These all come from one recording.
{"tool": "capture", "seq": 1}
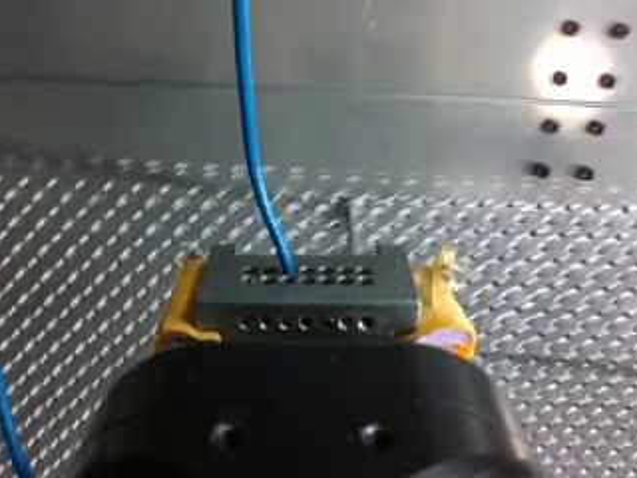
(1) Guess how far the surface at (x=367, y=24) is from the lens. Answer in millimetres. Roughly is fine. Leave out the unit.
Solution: 383
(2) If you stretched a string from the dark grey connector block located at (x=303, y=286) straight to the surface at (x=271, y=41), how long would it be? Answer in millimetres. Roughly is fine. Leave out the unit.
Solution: 300
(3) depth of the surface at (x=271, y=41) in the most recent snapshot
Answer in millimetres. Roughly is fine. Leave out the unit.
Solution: 388
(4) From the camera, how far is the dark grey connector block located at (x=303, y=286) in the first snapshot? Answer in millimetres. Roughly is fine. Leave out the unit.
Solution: 122
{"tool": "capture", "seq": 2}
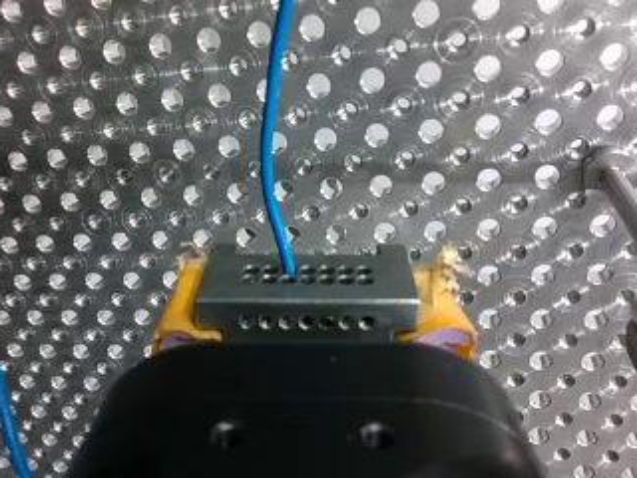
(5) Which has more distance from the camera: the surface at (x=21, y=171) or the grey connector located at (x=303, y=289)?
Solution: surface at (x=21, y=171)
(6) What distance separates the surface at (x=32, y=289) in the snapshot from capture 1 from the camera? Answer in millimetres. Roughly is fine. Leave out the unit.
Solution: 452
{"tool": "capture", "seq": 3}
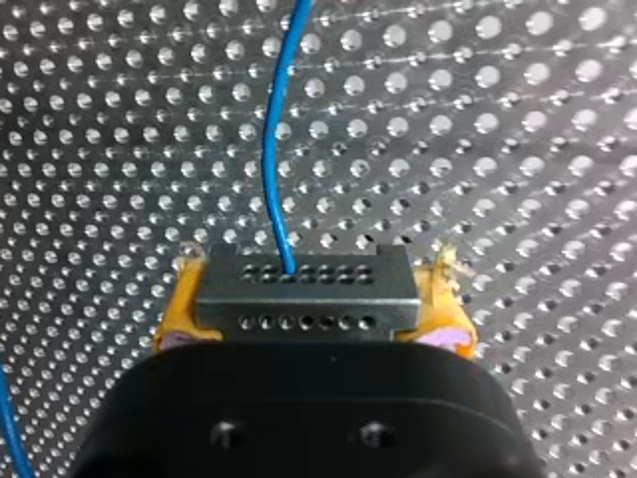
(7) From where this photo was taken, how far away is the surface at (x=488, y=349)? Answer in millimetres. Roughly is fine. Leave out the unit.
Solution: 316
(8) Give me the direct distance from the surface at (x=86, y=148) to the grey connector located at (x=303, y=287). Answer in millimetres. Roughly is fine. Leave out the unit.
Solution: 279
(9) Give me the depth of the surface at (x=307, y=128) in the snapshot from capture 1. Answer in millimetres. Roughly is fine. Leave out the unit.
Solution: 415
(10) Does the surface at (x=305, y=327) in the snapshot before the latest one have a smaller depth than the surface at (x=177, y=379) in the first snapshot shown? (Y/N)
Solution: N.
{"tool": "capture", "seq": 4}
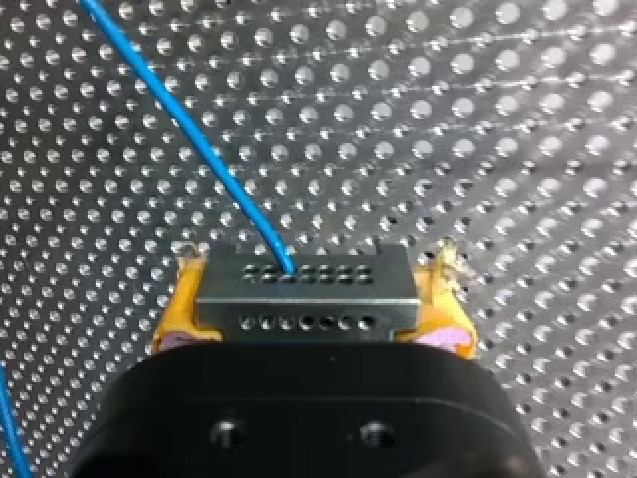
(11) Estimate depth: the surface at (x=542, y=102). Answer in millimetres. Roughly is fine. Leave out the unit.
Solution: 279
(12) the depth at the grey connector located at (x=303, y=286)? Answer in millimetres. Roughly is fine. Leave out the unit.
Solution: 117
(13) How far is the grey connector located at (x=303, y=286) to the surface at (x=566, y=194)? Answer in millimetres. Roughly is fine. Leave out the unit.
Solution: 215
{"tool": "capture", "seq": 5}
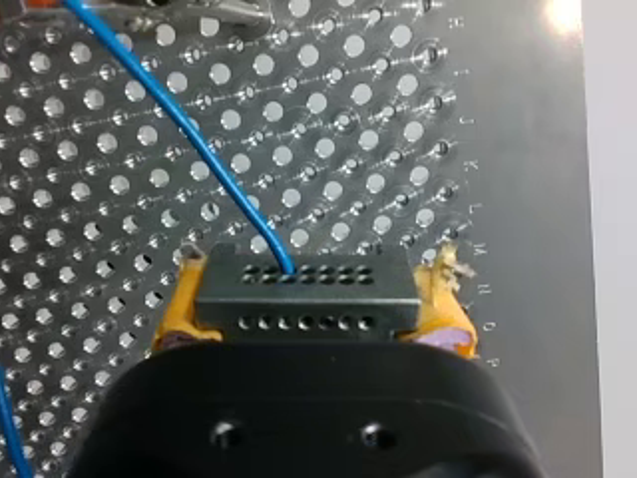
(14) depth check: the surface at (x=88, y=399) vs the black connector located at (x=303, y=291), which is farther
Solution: surface at (x=88, y=399)
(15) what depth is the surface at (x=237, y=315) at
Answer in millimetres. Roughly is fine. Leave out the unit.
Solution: 116
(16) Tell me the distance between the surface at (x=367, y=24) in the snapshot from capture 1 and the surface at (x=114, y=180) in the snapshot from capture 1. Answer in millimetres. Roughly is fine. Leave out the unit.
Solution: 205
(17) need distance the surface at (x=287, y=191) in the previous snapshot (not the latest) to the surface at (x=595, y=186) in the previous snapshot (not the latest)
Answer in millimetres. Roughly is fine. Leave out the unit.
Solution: 158
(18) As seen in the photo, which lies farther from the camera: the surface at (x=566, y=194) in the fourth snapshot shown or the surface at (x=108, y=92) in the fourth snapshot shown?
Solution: surface at (x=108, y=92) in the fourth snapshot shown
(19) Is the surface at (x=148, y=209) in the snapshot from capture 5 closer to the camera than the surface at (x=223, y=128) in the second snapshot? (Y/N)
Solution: N.
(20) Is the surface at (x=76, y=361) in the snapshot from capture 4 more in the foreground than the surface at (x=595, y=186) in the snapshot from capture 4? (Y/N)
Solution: N.
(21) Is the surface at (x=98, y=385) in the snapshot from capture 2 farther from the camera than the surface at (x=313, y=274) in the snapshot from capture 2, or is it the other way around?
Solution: surface at (x=98, y=385) in the snapshot from capture 2
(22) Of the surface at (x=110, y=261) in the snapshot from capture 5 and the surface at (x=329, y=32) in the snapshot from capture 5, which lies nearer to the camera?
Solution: surface at (x=329, y=32) in the snapshot from capture 5
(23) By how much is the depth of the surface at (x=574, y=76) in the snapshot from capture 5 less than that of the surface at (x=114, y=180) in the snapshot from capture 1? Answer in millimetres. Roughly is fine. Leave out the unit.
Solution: 170
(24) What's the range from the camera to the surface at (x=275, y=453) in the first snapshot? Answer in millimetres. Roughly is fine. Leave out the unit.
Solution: 73
